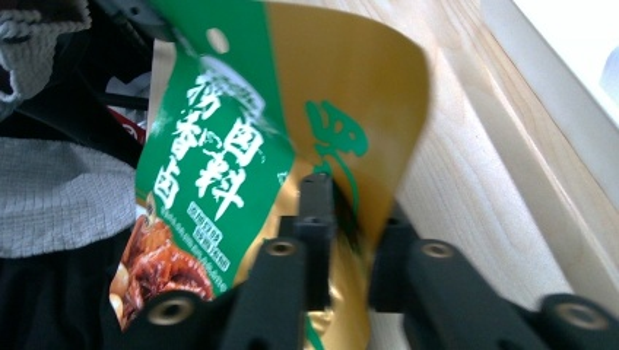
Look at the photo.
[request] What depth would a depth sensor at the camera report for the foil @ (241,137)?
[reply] Estimated at 14.0 cm.
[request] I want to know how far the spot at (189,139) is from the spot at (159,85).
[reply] My estimate is 19.0 cm.
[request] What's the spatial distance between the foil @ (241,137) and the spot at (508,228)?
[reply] They're about 12.9 cm apart.
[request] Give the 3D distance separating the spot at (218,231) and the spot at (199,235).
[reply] About 1.4 cm.
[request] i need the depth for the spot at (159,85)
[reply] 31.2 cm, roughly.
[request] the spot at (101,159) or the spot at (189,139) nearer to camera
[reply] Going with the spot at (189,139).
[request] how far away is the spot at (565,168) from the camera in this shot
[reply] It's 14.7 cm away.
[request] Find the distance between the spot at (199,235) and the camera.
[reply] 15.3 cm from the camera.
